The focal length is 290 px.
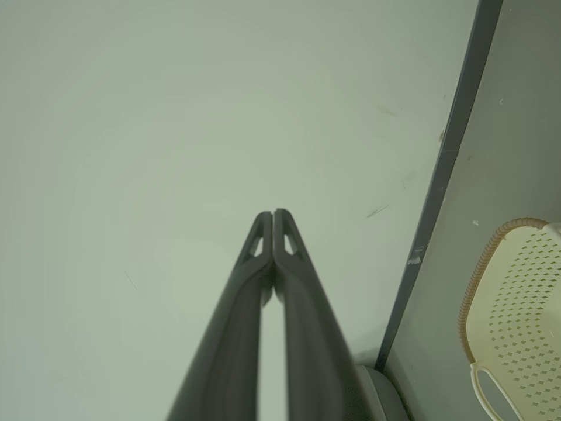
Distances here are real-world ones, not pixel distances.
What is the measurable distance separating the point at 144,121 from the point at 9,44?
0.212m

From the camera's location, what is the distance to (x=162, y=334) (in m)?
0.774

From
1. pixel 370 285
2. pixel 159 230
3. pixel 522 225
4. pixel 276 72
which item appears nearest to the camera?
pixel 522 225

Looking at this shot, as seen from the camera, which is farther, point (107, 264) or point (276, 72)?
point (107, 264)

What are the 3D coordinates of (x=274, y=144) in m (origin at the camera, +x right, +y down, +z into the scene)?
(-0.010, -0.131, 0.570)

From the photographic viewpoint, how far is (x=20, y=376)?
64.3cm

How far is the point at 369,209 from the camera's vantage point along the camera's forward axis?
73.5 centimetres

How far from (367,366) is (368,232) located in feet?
2.260

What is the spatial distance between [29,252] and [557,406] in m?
0.946

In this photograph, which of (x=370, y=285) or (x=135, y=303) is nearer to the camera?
(x=135, y=303)

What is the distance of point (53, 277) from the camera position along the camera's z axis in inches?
23.93

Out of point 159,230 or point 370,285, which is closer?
point 159,230

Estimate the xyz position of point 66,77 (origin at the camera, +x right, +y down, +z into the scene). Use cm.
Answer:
(-33.5, -20.9, 41.5)

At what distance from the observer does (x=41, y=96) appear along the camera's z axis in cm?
41.7

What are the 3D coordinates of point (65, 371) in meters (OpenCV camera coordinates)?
(-0.543, 0.410, 0.671)

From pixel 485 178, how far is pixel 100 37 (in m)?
0.707

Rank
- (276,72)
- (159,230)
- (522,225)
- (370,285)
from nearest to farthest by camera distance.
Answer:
(522,225), (276,72), (159,230), (370,285)

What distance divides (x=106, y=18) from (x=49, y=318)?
27.35 inches

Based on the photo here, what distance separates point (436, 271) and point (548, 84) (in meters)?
0.463

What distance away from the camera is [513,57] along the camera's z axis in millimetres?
471

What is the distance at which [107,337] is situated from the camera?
735 mm

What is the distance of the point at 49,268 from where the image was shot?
23.40 inches

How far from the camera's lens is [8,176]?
47.2cm
